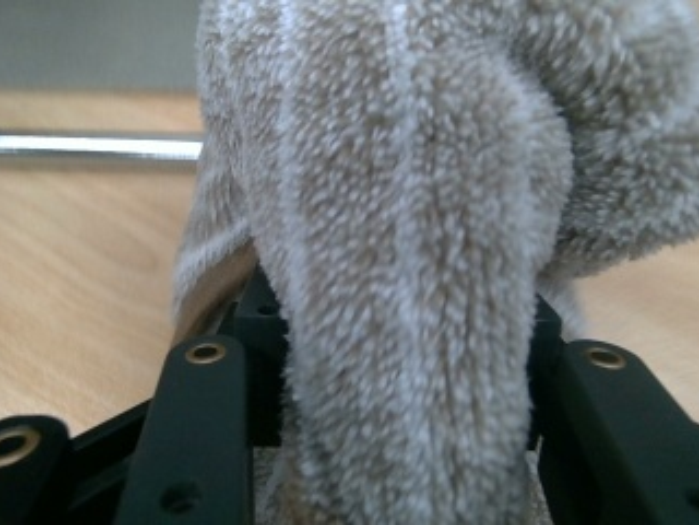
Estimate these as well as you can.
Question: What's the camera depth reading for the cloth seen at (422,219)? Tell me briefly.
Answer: About 6.6 cm from the camera.

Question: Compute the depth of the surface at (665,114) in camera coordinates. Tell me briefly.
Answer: 7.2 cm or so.

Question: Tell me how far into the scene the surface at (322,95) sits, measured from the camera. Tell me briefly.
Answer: I'd say 6.9 cm.

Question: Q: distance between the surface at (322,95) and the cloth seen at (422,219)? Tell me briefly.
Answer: Looks like 2.3 cm.

